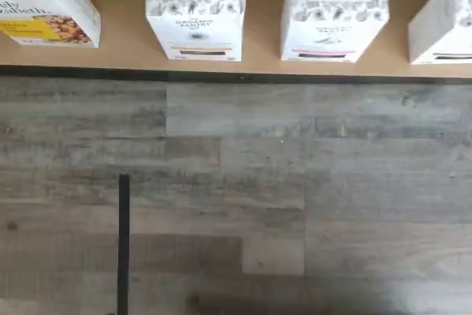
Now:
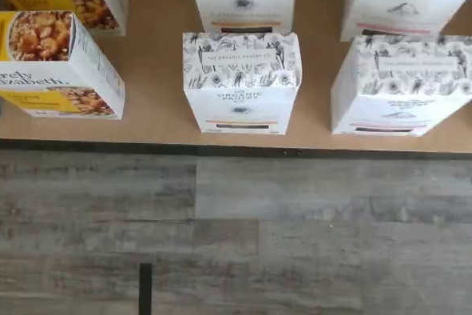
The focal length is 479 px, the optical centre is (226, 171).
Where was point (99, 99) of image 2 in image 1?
[77, 27]
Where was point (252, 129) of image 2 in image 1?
[211, 55]
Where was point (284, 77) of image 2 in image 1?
[230, 6]
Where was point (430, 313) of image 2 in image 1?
[361, 211]
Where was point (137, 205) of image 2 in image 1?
[115, 125]
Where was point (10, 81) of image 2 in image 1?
[1, 11]
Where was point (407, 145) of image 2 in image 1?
[345, 70]
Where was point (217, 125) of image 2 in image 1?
[181, 52]
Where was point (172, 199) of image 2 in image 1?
[146, 120]
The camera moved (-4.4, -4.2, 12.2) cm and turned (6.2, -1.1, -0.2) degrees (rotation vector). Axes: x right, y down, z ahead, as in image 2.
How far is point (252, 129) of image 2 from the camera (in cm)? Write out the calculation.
In image 1: (211, 55)
Lens distortion: small
With the camera's turn undone = (211, 55) rotated by (-6.2, 1.1, 0.2) degrees = (221, 109)
Shift in x = 221 - 252 = -31 px
Pixels from centre = 221 - 226 = -5 px
Depth = (focal length * move right - pixels from centre * move ahead) / shift = (479 * (-4.4) - (-5) * 12.2) / (-31) = (-2107.6 - (-61)) / (-31) = -2046.6 / (-31) = 66.0 cm
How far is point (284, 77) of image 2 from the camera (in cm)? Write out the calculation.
In image 1: (230, 6)
Lens distortion: small
With the camera's turn undone = (230, 6) rotated by (-6.2, 1.1, 0.2) degrees = (239, 62)
Shift in x = 239 - 284 = -45 px
Pixels from centre = 239 - 226 = 13 px
Depth = (focal length * move right - pixels from centre * move ahead) / shift = (479 * (-4.4) - 13 * 12.2) / (-45) = (-2107.6 - 158.6) / (-45) = -2266.2 / (-45) = 50.4 cm
